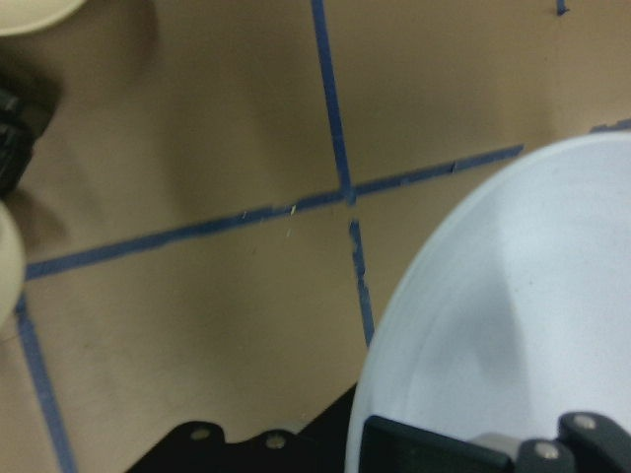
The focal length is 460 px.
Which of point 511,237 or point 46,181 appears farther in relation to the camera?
point 46,181

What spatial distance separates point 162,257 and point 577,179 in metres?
0.259

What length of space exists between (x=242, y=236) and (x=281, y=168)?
59 millimetres

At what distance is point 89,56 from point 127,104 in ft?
0.117

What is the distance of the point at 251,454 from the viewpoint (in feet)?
0.348

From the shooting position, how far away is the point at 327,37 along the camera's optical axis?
0.345 m

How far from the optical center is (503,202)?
172 mm

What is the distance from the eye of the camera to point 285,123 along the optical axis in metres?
0.342

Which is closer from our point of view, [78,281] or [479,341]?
[479,341]

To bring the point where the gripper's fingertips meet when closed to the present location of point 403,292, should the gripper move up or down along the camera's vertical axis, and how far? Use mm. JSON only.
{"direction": "up", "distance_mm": 39}

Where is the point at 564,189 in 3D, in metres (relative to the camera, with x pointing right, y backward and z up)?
(0.095, -0.175, 0.019)

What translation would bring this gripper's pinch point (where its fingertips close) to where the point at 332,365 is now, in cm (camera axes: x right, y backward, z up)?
(0.0, -22.6, -5.0)

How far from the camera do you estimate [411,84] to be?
376mm

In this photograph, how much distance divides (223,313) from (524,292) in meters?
0.226

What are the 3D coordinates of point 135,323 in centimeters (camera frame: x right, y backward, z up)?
(-12.9, -32.3, -6.0)

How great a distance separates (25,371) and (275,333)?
17.2 centimetres

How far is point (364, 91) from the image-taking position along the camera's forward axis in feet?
1.187

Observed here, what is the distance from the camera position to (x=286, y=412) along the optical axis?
37.7 centimetres

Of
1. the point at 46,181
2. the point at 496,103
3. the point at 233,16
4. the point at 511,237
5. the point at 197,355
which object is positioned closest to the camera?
the point at 511,237

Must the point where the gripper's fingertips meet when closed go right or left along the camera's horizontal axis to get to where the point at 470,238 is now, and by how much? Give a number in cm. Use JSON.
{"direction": "right", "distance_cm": 4.5}

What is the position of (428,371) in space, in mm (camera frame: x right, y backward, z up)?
(43, -177, -52)

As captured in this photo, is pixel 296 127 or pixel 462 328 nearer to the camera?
pixel 462 328

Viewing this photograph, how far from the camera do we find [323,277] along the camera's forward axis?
372mm

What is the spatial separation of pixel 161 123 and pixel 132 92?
2.6cm

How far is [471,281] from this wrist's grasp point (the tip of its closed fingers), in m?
0.065

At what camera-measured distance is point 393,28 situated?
36.4 centimetres

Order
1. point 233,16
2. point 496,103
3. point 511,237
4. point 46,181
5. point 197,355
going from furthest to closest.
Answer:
point 496,103 → point 197,355 → point 233,16 → point 46,181 → point 511,237
